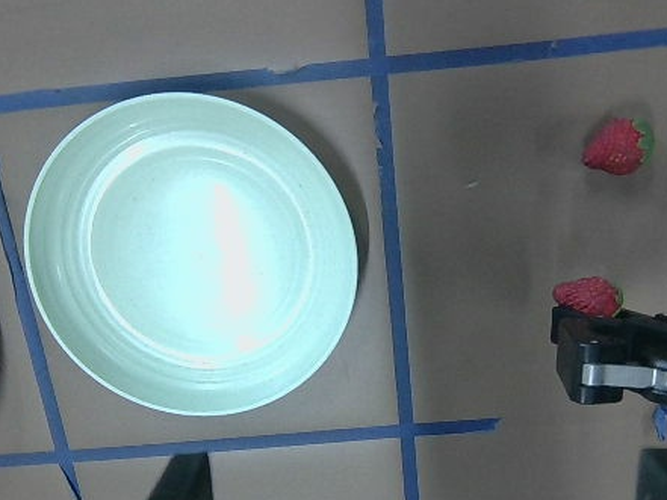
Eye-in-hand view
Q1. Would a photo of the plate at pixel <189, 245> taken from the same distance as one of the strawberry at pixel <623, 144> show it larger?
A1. Yes

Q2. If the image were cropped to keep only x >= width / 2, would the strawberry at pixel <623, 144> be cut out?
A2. No

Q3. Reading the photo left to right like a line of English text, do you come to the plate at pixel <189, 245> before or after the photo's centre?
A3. Before

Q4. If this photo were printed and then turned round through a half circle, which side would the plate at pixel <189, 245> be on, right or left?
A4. Right

